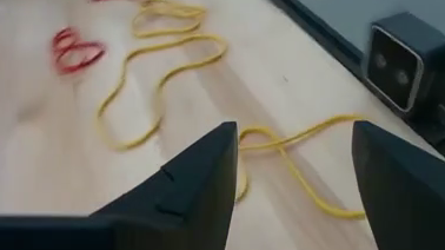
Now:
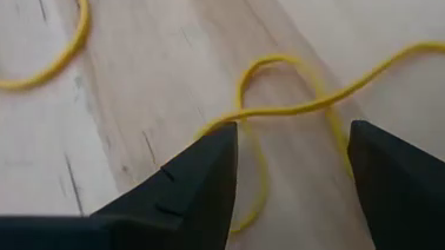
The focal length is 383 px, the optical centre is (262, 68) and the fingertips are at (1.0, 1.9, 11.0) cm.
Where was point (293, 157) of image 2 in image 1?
[263, 171]
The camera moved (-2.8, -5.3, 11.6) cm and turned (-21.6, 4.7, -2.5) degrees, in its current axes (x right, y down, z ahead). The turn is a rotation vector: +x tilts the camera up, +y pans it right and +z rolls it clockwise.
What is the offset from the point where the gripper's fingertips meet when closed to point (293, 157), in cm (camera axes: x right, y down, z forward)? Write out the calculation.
Match in image 1: (263, 171)
Lens distortion: small
Without the rotation = (263, 171) rotated by (21.6, -4.7, 2.5) degrees = (230, 23)
Parallax in y = 23 - 157 = -134 px
Pixels from centre = 23 - 68 = -45 px
Depth = (focal length * move down - pixels from centre * move ahead) / parallax = (383 * (-5.3) - (-45) * 11.6) / (-134) = (-2029.9 - (-522)) / (-134) = -1507.9 / (-134) = 11.3 cm
Right of the camera = (x - centre x) * depth / focal length = (293 - 262) * 11.3 / 383 = 0.9 cm
Down from the camera = (y - centre y) * depth / focal length = (157 - 68) * 11.3 / 383 = 2.6 cm
Offset = (right, down, depth) - fingertips = (0.9, 2.6, 11.3) - (1.0, 1.9, 11.0) = (-0.1, 0.7, 0.3) cm
Between the fingers? yes
